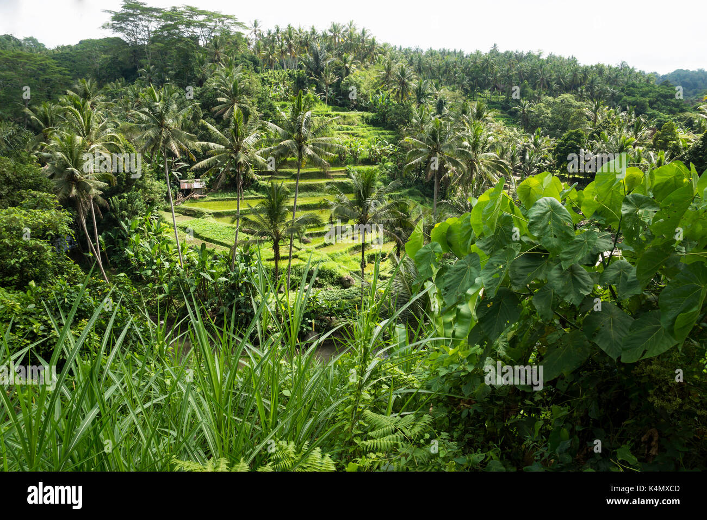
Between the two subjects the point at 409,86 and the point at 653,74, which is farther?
the point at 653,74

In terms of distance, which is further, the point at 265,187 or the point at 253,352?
the point at 265,187

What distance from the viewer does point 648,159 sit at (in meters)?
25.2

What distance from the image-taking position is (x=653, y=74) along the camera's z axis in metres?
64.1

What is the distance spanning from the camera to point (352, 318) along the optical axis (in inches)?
67.5

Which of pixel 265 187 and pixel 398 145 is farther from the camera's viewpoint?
pixel 398 145

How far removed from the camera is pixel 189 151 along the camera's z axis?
80.5 feet

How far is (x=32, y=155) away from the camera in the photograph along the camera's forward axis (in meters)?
20.8

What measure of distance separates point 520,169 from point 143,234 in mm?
27391

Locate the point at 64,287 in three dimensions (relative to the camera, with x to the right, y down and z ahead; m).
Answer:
(-8.23, 0.78, 12.49)

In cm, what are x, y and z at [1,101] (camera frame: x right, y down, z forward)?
(-2670, -1202, 3325)

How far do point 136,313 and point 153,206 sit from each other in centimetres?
1578

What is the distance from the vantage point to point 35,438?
78 centimetres

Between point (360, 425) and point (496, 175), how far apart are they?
2662cm

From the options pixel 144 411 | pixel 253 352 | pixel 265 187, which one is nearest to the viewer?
pixel 144 411

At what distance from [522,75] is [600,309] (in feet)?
224

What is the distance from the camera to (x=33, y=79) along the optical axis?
3469cm

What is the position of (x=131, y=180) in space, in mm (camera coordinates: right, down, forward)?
(-12664, -4553, 25062)

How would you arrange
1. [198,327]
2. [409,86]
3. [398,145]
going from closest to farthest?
1. [198,327]
2. [398,145]
3. [409,86]

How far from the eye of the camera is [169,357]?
1514mm

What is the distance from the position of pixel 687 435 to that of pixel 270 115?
3910 centimetres

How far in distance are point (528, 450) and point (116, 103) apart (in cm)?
4082

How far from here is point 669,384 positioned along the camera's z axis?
3.16 ft
